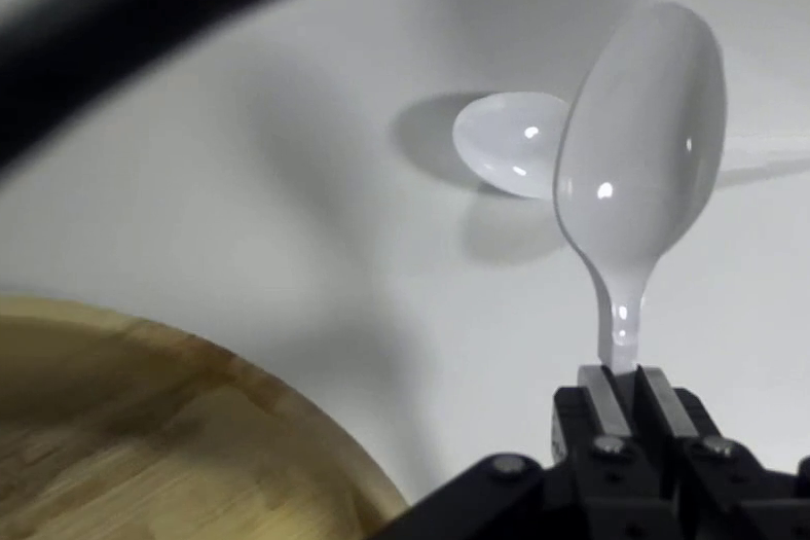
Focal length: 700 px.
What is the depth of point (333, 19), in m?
0.234
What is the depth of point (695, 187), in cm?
16.6
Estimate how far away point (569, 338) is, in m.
0.232
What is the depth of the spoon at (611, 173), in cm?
16.4
